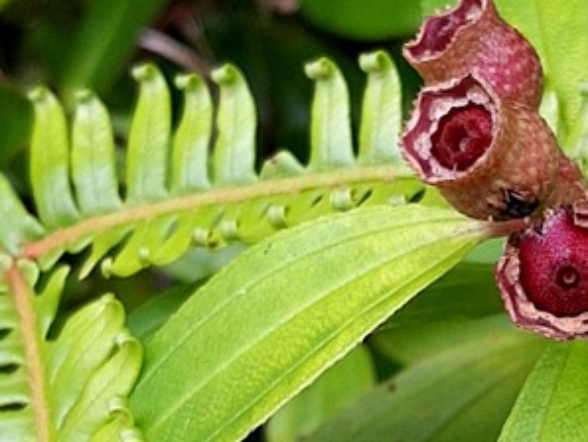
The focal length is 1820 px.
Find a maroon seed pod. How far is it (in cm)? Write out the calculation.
Location: (484, 152)
Opposite edges: (413, 111), (565, 194)
Apparent size = sqrt((565 - 413)**2 + (194 - 111)**2) = 173 px
Actual size ~ 1.5 cm
Depth = focal length * actual size / apparent size = 1820 * 1.5 / 173 = 15.8 cm
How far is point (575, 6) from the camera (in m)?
0.177
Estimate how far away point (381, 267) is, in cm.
16.4
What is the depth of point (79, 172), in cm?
19.7
